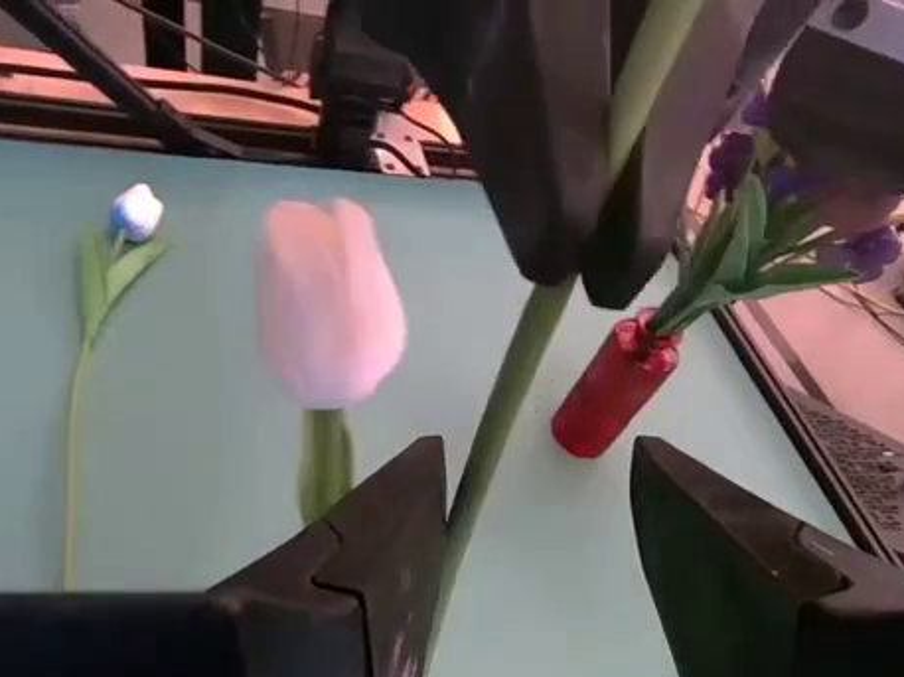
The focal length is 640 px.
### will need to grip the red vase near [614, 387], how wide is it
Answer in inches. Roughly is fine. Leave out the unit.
2

